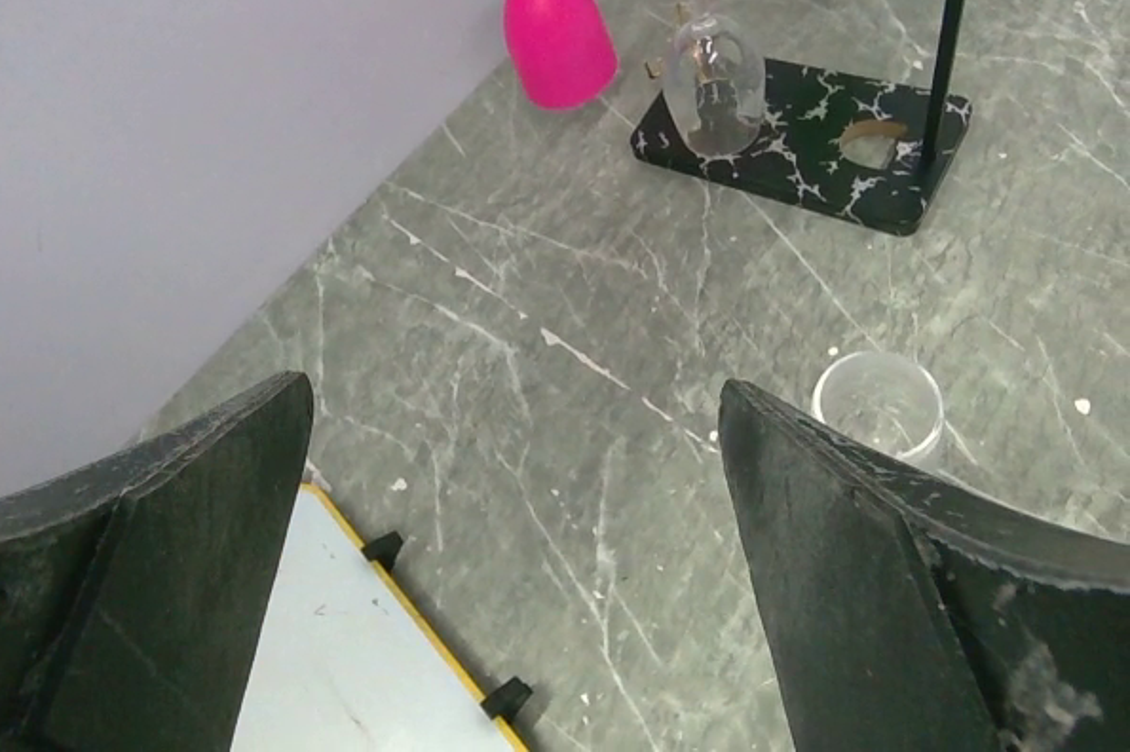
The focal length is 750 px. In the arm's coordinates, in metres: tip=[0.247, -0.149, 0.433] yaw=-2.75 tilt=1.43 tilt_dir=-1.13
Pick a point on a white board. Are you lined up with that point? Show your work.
White board: at (352, 676)
Spot straight below the gripper: (719, 650)
Error right in the image ~ -0.238 m
Error up in the image ~ -0.018 m
Image right, in the arm's axes = (cos(yaw), sin(yaw)) = (cos(-2.75), sin(-2.75)) = (-0.924, -0.382)
Image up, in the arm's axes = (-sin(yaw), cos(yaw)) = (0.382, -0.924)
Move = error right * image right + error up * image up = -0.238 * (-0.924, -0.382) + (-0.018) * (0.382, -0.924) = (0.213, 0.108) m
Target = tip + move = (0.247, -0.149) + (0.213, 0.108) = (0.460, -0.041) m
Length of the move = sqrt(0.213**2 + 0.108**2) = 0.239 m
Lined up (within 0.02 m)? 0.239 >= 0.02, so no
